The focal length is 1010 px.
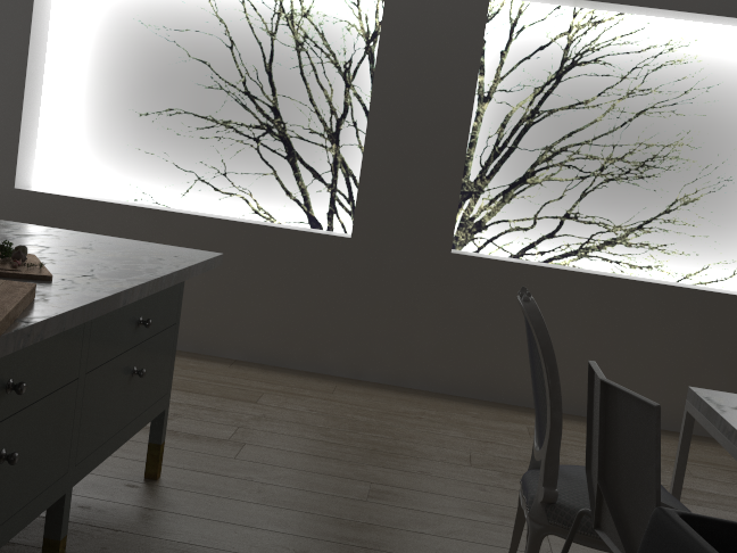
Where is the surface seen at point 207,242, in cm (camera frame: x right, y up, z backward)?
(-80, 17, -500)

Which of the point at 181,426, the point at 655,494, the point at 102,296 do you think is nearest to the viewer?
the point at 655,494

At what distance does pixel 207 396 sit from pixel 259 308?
0.87m

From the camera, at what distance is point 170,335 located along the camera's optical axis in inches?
119

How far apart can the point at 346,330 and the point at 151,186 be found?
137 centimetres

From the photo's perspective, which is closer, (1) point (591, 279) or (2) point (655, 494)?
(2) point (655, 494)

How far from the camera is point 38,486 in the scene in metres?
2.10

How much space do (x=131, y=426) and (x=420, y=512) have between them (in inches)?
39.3

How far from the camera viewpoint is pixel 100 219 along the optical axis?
5.03 meters

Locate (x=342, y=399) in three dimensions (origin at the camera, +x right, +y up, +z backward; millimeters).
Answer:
(-116, -553, -4531)

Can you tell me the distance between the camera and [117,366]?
8.31 ft

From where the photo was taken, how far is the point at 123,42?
5340 millimetres

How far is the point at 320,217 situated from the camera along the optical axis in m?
5.36

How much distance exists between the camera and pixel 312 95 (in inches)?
208

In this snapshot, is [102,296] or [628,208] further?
[628,208]

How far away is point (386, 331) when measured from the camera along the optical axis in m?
4.98

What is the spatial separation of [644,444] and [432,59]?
10.9 ft

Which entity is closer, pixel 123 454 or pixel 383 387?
pixel 123 454

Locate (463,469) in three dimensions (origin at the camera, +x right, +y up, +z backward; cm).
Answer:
(35, -71, -375)

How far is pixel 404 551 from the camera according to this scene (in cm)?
287

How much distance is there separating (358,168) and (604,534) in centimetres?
350

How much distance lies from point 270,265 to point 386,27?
4.21ft

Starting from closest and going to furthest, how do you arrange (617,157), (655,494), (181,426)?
1. (655,494)
2. (181,426)
3. (617,157)
